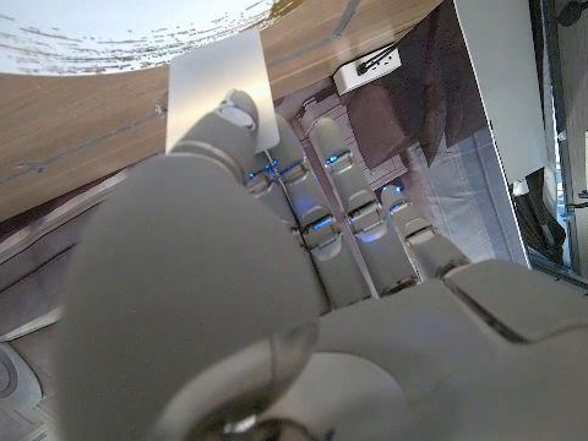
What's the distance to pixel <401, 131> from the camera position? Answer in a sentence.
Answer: Seen from the camera, pixel <401, 131> lies at a depth of 73.4cm.
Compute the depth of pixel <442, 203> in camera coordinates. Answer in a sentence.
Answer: From where the picture was taken, pixel <442, 203> is about 78.2cm away.
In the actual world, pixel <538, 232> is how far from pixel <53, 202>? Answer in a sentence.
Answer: The actual distance between pixel <538, 232> and pixel <53, 202> is close to 276.0cm.
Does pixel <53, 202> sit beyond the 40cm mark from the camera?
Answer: yes
